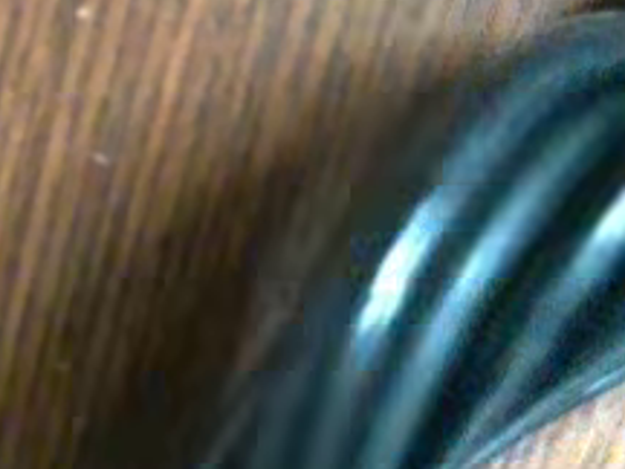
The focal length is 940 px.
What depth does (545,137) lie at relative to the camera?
0.08 m

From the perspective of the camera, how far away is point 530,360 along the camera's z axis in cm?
8.0

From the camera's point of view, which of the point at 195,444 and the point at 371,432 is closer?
the point at 371,432

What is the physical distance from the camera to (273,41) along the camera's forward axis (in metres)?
0.08

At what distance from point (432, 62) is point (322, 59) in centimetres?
1.1

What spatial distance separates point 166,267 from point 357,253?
20 mm

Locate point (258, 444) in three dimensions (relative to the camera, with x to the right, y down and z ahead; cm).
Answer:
(-0.4, 1.7, 7.7)

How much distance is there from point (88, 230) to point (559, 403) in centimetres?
4.5

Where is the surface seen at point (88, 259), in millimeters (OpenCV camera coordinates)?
(-21, 2, 87)

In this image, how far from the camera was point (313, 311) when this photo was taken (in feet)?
0.26

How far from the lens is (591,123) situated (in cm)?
8.3

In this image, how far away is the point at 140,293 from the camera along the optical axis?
3.51 inches

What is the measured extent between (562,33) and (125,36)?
0.04m

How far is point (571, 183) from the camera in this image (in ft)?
0.27

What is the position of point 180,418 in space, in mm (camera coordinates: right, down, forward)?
(-13, 19, 95)

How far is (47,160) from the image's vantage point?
0.08 metres

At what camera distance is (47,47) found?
0.261ft
